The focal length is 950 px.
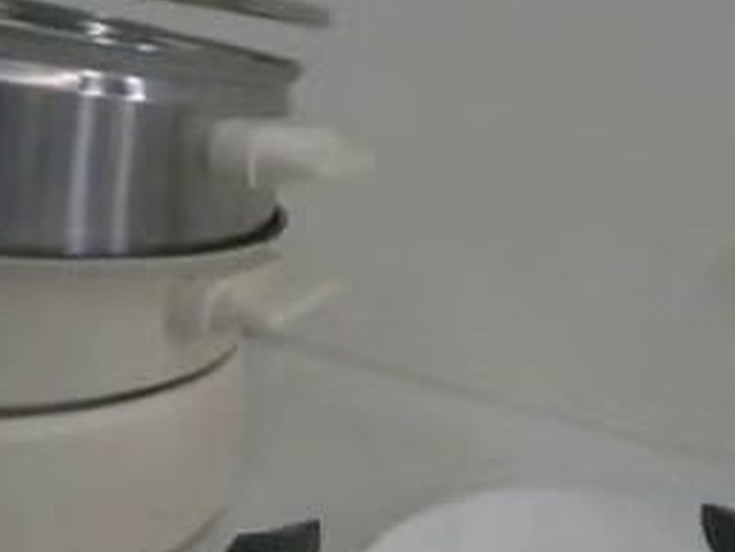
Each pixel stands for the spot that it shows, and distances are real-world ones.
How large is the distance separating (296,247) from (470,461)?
0.226 metres

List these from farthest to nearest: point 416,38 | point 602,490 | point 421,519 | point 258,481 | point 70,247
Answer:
point 416,38, point 602,490, point 258,481, point 421,519, point 70,247

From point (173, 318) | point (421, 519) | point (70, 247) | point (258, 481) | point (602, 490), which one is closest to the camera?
point (70, 247)

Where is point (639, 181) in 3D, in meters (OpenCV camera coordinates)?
(0.188, -0.065, 0.636)

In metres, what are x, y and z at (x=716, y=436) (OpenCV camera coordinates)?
(0.252, 0.116, 0.653)

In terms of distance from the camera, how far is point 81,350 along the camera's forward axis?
34.9cm

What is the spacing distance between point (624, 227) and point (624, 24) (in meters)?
0.136

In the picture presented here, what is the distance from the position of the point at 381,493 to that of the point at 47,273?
0.259m

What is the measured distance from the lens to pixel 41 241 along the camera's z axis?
1.074 ft

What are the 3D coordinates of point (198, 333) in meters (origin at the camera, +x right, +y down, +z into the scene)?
(-0.065, 0.023, 0.378)

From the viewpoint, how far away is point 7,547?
1.169 ft

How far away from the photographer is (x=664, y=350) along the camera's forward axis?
65.3 centimetres

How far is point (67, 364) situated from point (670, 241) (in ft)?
1.419

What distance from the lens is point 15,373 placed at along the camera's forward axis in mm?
340

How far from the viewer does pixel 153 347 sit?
37.0cm

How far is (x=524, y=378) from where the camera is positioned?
2.255 ft

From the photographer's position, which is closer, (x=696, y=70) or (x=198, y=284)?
(x=198, y=284)

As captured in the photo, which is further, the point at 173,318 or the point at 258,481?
the point at 258,481

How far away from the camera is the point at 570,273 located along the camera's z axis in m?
0.662

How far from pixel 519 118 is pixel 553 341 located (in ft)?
0.529

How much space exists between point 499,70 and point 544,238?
122 mm

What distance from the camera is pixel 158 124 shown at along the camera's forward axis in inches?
13.51
